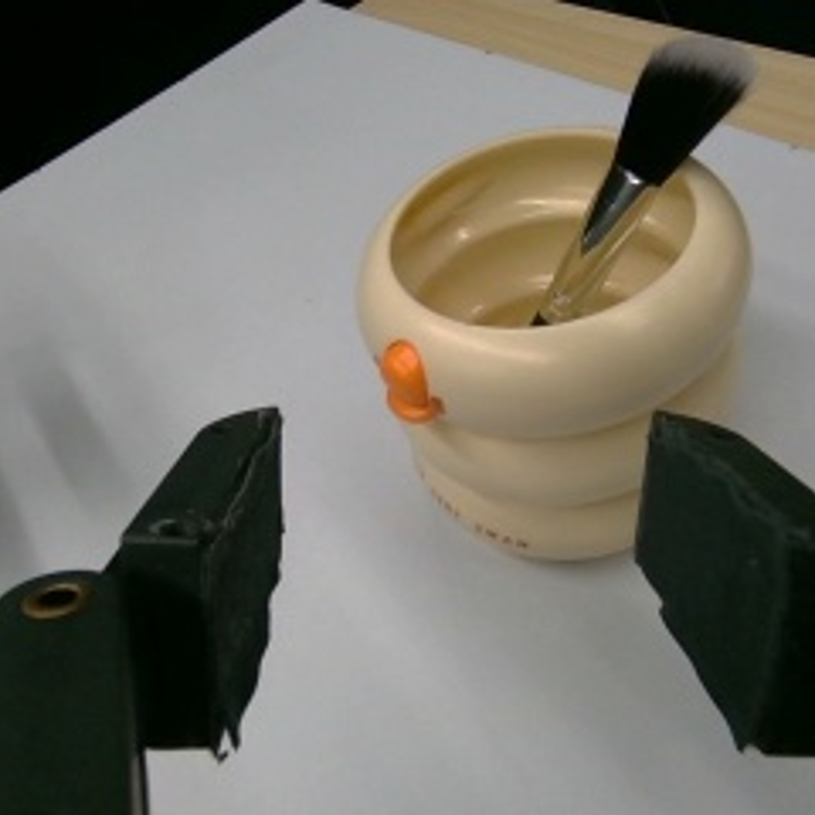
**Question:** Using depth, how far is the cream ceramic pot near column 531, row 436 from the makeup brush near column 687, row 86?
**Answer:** 3.5 in

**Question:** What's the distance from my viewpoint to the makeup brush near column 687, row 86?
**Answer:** 6.7 in

